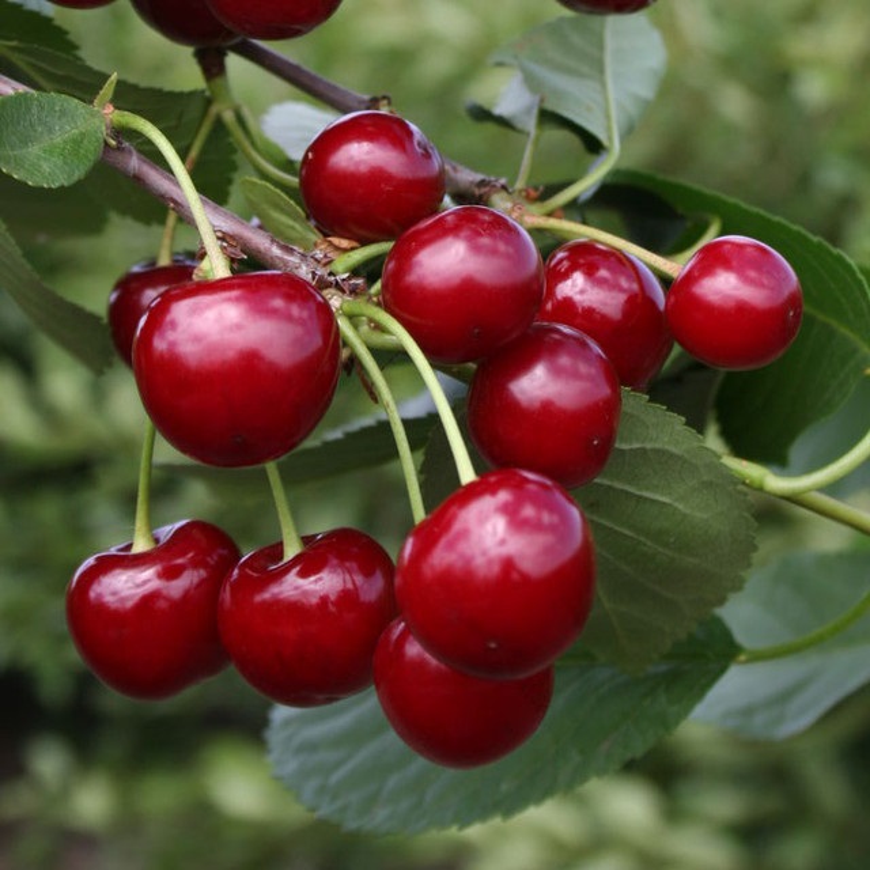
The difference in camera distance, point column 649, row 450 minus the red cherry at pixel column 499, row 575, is 4.4 cm.
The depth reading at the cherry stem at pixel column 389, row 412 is 20.1 cm.
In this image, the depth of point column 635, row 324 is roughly 22.8 cm.
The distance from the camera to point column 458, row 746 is 20.6 cm.
